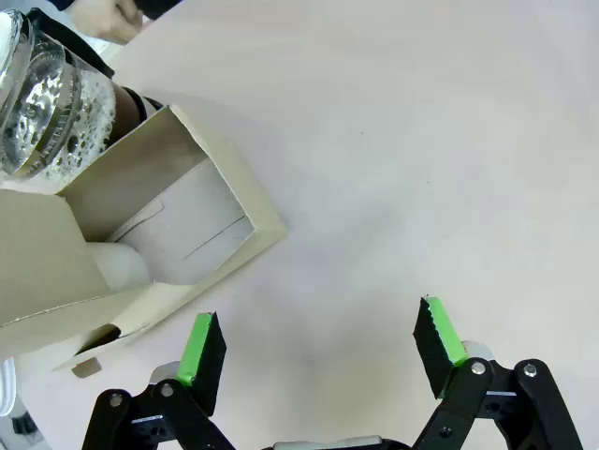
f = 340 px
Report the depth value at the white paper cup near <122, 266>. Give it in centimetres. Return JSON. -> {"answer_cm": 22.3}
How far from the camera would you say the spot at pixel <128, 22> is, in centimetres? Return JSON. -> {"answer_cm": 27.9}
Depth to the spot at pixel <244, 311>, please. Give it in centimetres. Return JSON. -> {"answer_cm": 24.2}
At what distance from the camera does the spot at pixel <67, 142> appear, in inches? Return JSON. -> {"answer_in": 6.2}
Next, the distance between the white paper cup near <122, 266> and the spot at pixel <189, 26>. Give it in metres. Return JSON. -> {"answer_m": 0.222}
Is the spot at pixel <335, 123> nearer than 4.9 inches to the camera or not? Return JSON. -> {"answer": false}
